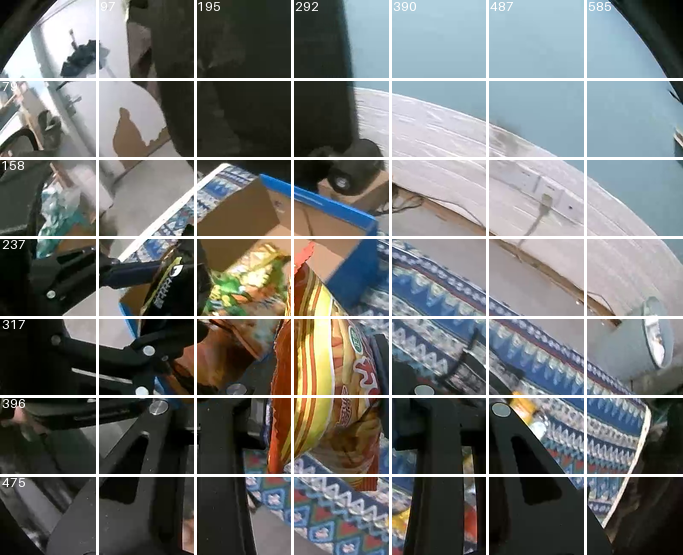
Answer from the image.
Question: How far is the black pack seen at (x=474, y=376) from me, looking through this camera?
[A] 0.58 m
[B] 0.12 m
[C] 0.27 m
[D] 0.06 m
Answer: C

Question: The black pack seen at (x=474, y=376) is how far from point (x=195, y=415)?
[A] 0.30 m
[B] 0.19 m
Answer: A

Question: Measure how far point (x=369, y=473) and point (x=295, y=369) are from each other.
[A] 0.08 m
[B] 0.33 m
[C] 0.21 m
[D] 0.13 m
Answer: A

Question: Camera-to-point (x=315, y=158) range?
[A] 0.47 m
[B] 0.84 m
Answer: B

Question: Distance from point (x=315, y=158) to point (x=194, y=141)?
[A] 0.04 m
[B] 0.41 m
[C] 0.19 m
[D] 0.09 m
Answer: B

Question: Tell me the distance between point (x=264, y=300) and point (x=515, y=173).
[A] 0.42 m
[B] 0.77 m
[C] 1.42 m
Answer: B

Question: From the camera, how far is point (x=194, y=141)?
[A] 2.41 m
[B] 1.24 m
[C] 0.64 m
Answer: C

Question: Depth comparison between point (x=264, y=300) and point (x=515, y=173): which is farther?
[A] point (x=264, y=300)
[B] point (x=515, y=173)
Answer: B

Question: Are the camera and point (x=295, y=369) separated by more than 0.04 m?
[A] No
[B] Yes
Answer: B

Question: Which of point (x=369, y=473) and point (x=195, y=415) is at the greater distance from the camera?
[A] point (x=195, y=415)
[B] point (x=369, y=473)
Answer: B

